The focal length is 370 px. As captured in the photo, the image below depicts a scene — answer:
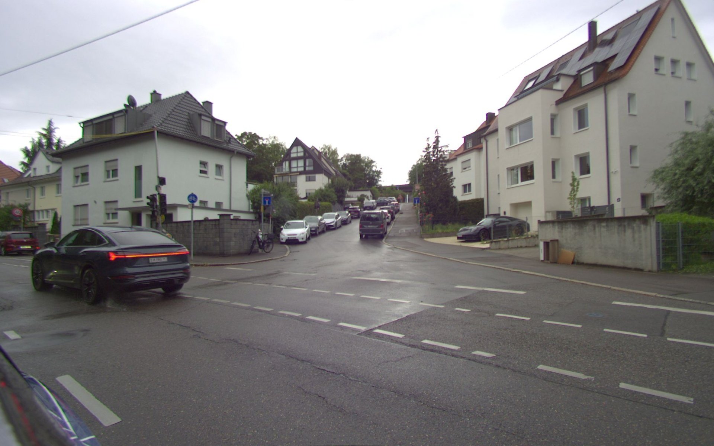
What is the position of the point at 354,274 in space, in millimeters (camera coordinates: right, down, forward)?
(99, 1557, 11307)

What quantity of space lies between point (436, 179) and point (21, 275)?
27.2 m

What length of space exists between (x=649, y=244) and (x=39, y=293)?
620 inches

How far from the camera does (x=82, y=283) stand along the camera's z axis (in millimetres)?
7664

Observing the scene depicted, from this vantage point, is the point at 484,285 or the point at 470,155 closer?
the point at 484,285

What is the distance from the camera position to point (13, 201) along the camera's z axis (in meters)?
47.3

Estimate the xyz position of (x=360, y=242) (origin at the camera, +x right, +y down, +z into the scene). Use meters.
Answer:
(0.69, 1.51, 27.37)

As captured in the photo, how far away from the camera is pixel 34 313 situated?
6926 mm

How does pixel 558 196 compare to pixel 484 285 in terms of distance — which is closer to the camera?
pixel 484 285

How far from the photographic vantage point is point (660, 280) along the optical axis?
28.6 ft

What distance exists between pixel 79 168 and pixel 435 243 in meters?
27.8

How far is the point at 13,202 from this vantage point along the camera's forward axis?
4691 centimetres

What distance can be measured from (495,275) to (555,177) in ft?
61.9

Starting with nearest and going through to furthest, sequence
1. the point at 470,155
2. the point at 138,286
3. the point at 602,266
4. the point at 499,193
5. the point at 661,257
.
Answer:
the point at 138,286, the point at 661,257, the point at 602,266, the point at 499,193, the point at 470,155

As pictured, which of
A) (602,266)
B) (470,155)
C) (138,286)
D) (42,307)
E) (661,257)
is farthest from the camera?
(470,155)

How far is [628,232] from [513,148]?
1813cm

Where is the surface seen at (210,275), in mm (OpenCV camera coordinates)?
(-2991, 1111, 7855)

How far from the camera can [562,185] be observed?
25129mm

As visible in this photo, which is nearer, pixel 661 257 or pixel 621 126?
pixel 661 257

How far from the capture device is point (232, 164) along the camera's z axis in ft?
98.4

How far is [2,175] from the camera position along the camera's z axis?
55969 millimetres

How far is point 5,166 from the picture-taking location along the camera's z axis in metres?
57.3

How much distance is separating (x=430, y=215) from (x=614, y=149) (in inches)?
502
